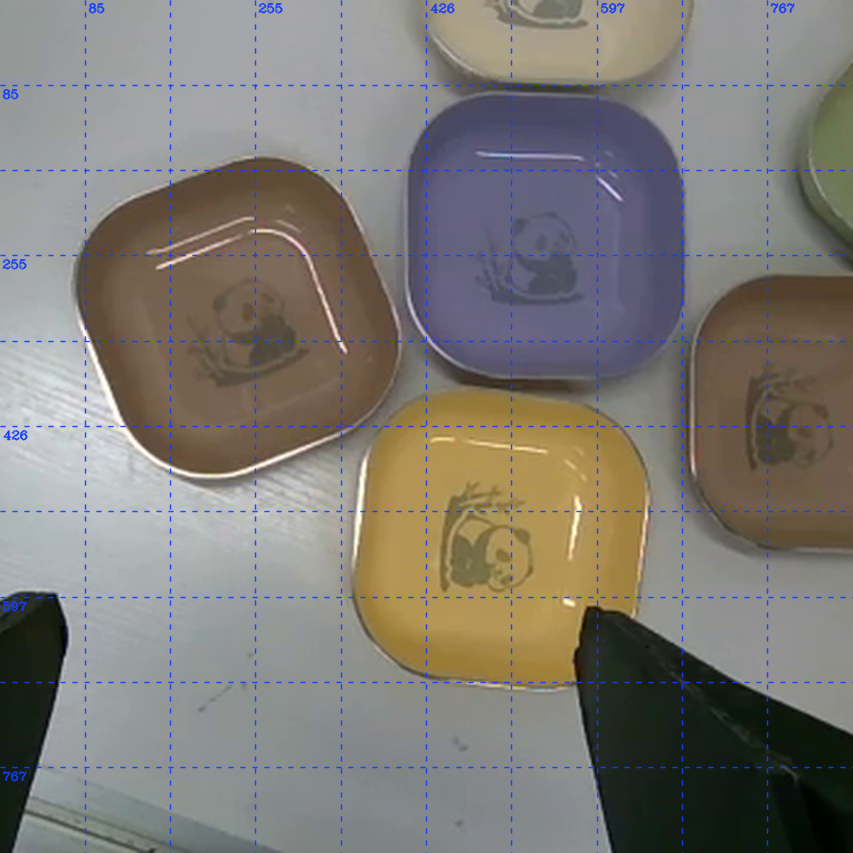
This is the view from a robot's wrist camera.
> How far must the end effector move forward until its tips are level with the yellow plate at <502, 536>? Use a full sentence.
Along where the gripper points, the separation between its tips and the yellow plate at <502, 536> is 22.8 cm.
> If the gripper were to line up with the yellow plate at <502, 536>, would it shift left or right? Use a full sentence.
Aligning the TCP with the yellow plate at <502, 536> requires a shift to the right.
